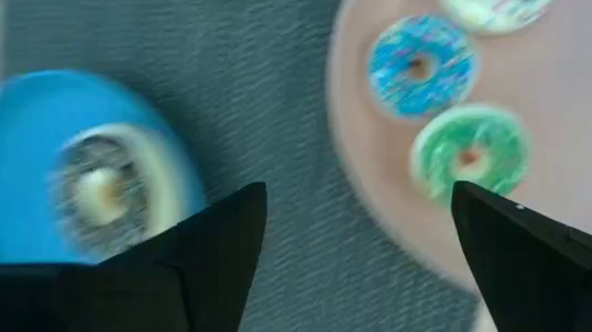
Would cropping away the right half of this picture keep the green donut at pixel (472, 144) in view?
Options: yes | no
no
From the camera's view, to which side is the green donut at pixel (472, 144) displaced from the gripper, right or left?
Options: right | left
right
If you slide a sheet of paper down over the printed photo from its top edge, which of the blue donut at pixel (423, 45) or the green donut at pixel (472, 144) gets hidden first?
Options: the blue donut | the green donut
the blue donut
